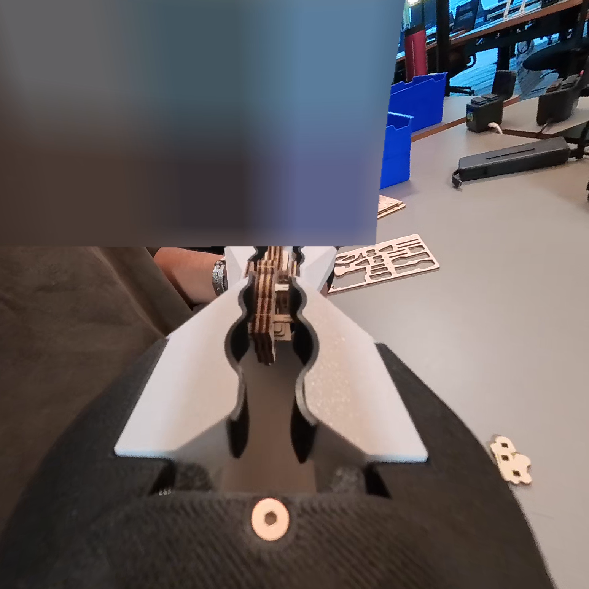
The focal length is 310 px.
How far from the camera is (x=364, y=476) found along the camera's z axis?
6.2 centimetres

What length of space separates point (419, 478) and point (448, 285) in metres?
0.301

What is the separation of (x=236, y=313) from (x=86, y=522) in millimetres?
67

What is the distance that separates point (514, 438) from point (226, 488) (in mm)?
192

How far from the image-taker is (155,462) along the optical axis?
0.059 meters

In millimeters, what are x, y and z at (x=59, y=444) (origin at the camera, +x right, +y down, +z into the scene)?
(-50, 32, 60)

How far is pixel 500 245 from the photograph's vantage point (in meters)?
0.355

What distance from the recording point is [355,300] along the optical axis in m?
0.351

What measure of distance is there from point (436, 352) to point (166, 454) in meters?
0.249

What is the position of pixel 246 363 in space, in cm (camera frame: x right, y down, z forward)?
(-5.2, 7.4, 31.9)

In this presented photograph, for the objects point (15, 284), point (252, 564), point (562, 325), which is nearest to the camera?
point (252, 564)

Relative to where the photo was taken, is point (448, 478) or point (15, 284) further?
point (15, 284)

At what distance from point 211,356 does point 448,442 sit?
0.061m

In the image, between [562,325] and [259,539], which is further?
[562,325]

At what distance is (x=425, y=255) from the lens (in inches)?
15.05

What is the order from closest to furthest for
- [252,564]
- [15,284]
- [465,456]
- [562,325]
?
[252,564] < [465,456] < [15,284] < [562,325]

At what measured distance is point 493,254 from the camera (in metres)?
0.346

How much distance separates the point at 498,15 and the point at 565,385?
695.7 cm

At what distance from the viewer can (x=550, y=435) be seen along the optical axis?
191 millimetres

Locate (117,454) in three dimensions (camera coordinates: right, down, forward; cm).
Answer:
(-3.7, 3.3, 5.9)

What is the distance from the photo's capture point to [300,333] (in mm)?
105

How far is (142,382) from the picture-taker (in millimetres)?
76

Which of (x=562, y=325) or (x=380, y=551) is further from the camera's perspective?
(x=562, y=325)
